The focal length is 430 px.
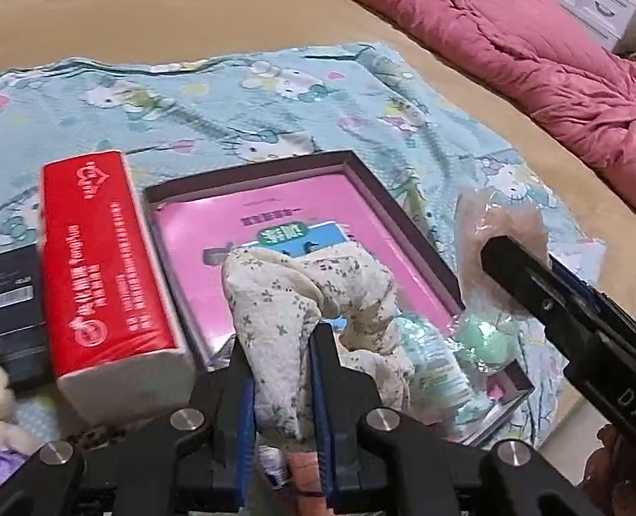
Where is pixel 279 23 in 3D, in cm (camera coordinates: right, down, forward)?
(-6.6, -42.5, 68.9)

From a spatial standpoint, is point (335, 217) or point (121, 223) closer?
point (121, 223)

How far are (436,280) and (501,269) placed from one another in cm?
22.0

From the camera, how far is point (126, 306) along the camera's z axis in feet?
0.713

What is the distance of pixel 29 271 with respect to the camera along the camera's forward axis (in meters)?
0.237

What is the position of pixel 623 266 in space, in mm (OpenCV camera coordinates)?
(453, 21, 514)

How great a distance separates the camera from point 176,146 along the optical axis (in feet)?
1.421

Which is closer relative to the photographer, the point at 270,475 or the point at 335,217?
the point at 270,475

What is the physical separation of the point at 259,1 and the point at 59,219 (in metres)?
0.701

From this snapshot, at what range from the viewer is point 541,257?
0.169m

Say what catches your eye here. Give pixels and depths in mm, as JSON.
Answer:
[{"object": "dark tray", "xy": [403, 221], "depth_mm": 407}, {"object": "red tissue pack", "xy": [104, 277], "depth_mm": 225}, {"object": "pink quilt", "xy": [500, 20], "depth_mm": 761}, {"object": "white floral scrunchie", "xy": [313, 305], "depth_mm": 117}]

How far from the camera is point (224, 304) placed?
1.063ft

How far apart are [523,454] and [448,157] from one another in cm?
47.7

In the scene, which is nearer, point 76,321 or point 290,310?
point 290,310

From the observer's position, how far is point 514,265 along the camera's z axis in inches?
6.54

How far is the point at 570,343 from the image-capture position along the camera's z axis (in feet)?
0.440

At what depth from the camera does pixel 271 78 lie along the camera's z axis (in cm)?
55.6

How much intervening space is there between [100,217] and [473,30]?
0.793 m
